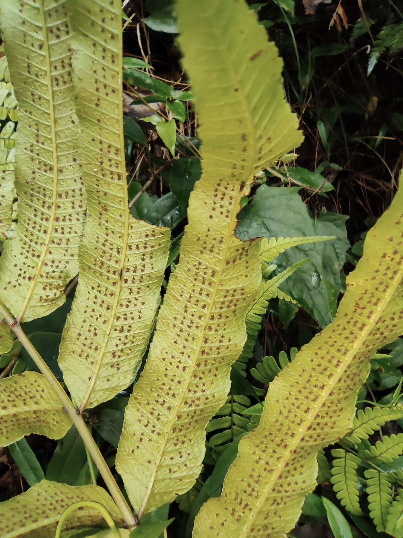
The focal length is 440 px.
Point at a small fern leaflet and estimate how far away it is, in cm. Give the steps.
Position in the image: (346, 480)
Edges: (340, 448), (354, 515)
Apparent size = sqrt((354 - 340)**2 + (515 - 448)**2) = 68 px
Real size ~ 2.9 cm
Distance = focal length * real size / apparent size = 440 * 2.9 / 68 = 18.8 cm
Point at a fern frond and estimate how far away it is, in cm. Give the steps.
Position in the image: (261, 308)
Edges: (238, 361), (305, 258)
Apparent size = sqrt((305 - 238)**2 + (361 - 258)**2) = 123 px
Real size ~ 4.9 cm
Distance = focal length * real size / apparent size = 440 * 4.9 / 123 = 17.5 cm
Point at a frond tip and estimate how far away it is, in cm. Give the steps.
Position in the image: (378, 497)
Edges: (374, 469), (382, 531)
Apparent size = sqrt((382 - 374)**2 + (531 - 469)**2) = 63 px
Real size ~ 2.7 cm
Distance = focal length * real size / apparent size = 440 * 2.7 / 63 = 18.9 cm
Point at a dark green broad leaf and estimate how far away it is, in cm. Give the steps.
Position in the image: (298, 223)
Edges: (261, 185), (332, 318)
Apparent size = sqrt((332 - 261)**2 + (318 - 185)**2) = 151 px
Real size ~ 7.0 cm
Distance = focal length * real size / apparent size = 440 * 7.0 / 151 = 20.4 cm
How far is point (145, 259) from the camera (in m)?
0.14
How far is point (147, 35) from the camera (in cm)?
23.1
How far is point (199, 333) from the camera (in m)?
0.14
